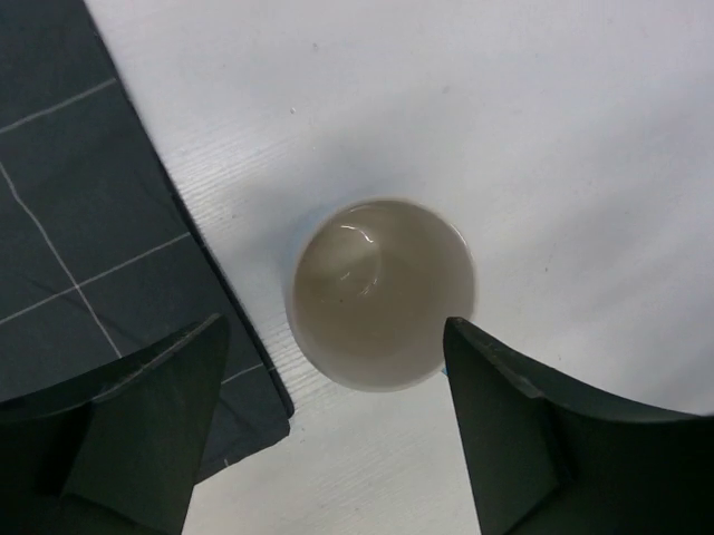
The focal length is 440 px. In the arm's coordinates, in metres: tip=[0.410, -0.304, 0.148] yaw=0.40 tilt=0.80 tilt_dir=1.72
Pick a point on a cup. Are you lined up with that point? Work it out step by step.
Cup: pixel (380, 270)
Spot straight below the gripper: (294, 281)
Offset right in the picture ≈ 0.052 m
Offset up in the picture ≈ 0.006 m
Picture right, in the arm's axes = (cos(yaw), sin(yaw)) = (cos(0.40), sin(0.40)) = (0.921, 0.389)
Picture up, in the arm's axes = (-sin(yaw), cos(yaw)) = (-0.389, 0.921)
Move = offset right * picture right + offset up * picture up = 0.052 * (0.921, 0.389) + 0.006 * (-0.389, 0.921) = (0.046, 0.026) m
Target = tip + move = (0.410, -0.304) + (0.046, 0.026) = (0.456, -0.278) m
Length of the move = sqrt(0.046^2 + 0.026^2) = 0.053 m
Lined up (within 0.02 m)? 0.053 >= 0.02, so no
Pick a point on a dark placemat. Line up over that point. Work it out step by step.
Dark placemat: pixel (107, 270)
Spot straight below the gripper: (294, 281)
Offset right in the picture ≈ -0.103 m
Offset up in the picture ≈ 0.008 m
Picture right, in the arm's axes = (cos(yaw), sin(yaw)) = (cos(0.40), sin(0.40)) = (0.921, 0.389)
Picture up, in the arm's axes = (-sin(yaw), cos(yaw)) = (-0.389, 0.921)
Move = offset right * picture right + offset up * picture up = -0.103 * (0.921, 0.389) + 0.008 * (-0.389, 0.921) = (-0.098, -0.033) m
Target = tip + move = (0.410, -0.304) + (-0.098, -0.033) = (0.312, -0.337) m
Length of the move = sqrt((-0.098)^2 + (-0.033)^2) = 0.103 m
Lined up before moving (within 0.02 m)? 0.103 >= 0.02, so no
